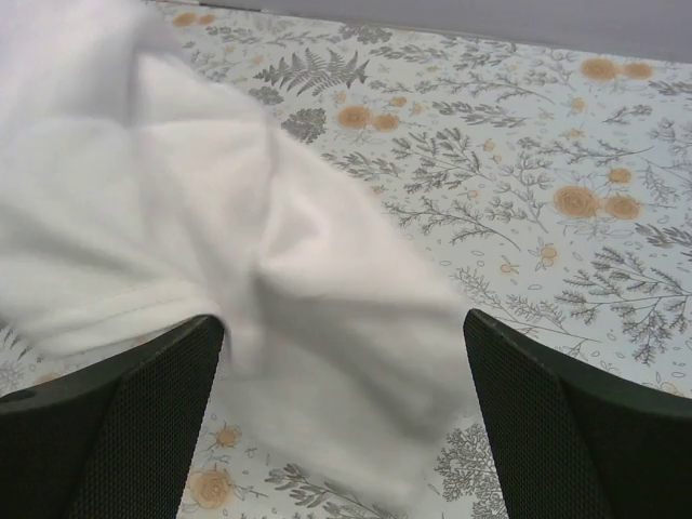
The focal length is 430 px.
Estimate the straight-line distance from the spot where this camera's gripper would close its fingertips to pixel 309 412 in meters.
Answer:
0.211

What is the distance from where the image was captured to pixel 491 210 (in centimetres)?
41.3

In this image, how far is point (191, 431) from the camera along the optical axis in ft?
0.392

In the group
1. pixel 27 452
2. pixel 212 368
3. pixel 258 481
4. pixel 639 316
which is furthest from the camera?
pixel 639 316

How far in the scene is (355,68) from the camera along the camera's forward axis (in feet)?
1.813

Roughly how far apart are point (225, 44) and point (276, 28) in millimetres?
79

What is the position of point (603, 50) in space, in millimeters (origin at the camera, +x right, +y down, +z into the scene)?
(311, -259, 508)

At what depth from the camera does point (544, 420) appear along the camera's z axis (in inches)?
3.51

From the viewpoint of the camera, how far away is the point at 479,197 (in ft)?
1.386

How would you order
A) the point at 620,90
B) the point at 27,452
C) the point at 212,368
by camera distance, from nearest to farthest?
the point at 27,452 < the point at 212,368 < the point at 620,90

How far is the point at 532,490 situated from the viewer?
9.5cm

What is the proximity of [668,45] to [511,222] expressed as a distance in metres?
0.325

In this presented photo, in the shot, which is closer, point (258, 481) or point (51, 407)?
point (51, 407)

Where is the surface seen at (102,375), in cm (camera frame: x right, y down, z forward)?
(-5.1, 2.3, 8.8)

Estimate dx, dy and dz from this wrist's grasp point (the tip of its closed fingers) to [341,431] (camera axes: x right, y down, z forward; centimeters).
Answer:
(-0.3, 11.1, 18.0)

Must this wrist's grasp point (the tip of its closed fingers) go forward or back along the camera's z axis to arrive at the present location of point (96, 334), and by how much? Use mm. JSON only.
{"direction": "forward", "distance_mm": 48}

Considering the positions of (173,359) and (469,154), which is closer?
(173,359)

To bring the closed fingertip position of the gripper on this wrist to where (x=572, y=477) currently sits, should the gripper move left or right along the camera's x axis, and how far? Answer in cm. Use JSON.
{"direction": "right", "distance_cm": 4.3}

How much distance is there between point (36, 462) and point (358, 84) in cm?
54.2

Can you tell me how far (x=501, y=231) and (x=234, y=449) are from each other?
30.1 centimetres

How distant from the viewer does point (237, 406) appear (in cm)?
35.1

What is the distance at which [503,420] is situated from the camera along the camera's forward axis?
0.113 m

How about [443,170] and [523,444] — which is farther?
[443,170]

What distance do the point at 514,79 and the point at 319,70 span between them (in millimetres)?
245

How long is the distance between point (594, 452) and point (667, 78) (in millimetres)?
561

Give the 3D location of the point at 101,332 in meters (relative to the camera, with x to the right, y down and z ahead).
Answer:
(-0.115, 0.032, 0.197)

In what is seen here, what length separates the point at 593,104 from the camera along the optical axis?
0.464m
